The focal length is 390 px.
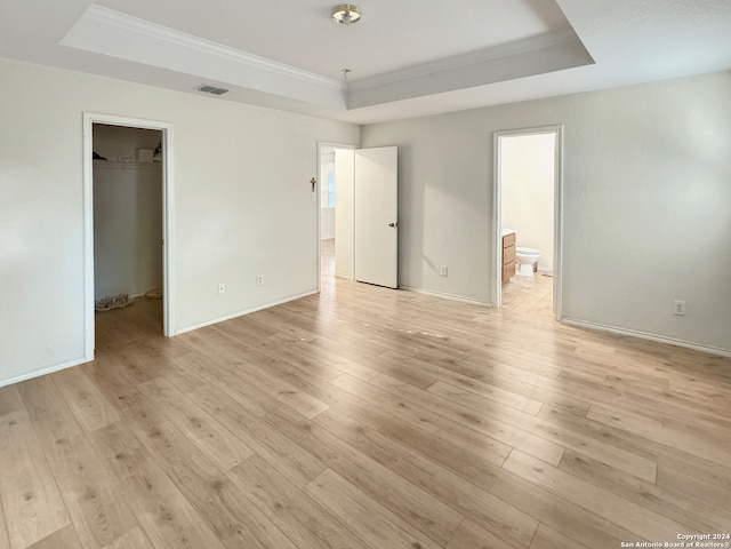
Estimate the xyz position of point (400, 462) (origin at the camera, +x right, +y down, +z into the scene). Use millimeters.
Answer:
(187, 1011, 2082)

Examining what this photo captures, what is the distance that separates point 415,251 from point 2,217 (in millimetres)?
4424

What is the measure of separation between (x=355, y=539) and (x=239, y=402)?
1.41 m

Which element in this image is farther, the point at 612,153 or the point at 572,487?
the point at 612,153

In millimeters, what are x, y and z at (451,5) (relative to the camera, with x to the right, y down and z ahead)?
(601, -1875, 2697)

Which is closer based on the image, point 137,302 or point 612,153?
point 612,153

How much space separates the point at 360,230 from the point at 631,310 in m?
3.75

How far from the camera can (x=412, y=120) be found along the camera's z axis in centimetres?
541

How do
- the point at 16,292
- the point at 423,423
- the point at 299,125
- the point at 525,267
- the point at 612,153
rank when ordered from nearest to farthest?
the point at 423,423 → the point at 16,292 → the point at 612,153 → the point at 299,125 → the point at 525,267

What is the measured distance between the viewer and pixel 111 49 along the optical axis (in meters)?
2.84

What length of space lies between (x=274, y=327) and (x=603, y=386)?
311 cm

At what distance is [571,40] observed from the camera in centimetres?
315

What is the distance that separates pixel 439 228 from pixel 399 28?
2745 mm

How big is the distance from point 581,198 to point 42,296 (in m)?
5.10

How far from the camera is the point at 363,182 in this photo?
6.04m

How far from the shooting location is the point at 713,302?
3498 millimetres

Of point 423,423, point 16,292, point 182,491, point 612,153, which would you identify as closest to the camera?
point 182,491

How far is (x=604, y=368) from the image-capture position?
3.20 metres

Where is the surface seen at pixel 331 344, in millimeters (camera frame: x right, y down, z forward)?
(-327, 681, 3752)

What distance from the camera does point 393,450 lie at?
2186 millimetres

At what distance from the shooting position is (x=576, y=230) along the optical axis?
4160 mm

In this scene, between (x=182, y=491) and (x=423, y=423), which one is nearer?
(x=182, y=491)

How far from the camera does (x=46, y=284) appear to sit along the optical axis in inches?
125
